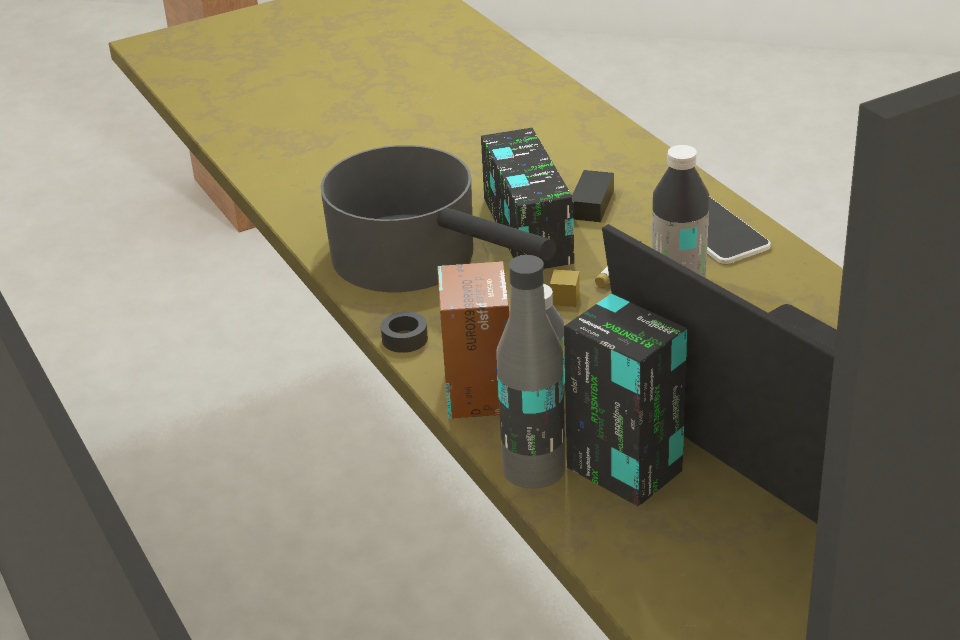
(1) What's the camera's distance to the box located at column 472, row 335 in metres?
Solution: 1.50 m
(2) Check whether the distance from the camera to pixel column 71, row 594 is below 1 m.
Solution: no
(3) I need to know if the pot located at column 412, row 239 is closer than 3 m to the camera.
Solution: yes
